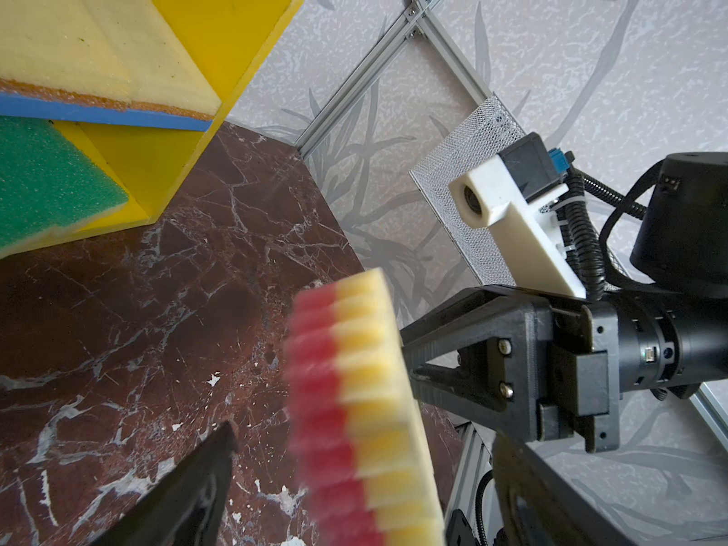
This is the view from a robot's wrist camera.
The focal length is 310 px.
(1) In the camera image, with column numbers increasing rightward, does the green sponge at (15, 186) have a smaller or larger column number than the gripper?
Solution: smaller
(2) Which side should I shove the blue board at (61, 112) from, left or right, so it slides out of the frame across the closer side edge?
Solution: right
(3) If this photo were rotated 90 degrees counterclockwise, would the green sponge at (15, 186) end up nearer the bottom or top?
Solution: bottom
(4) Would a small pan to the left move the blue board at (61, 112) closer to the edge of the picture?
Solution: no
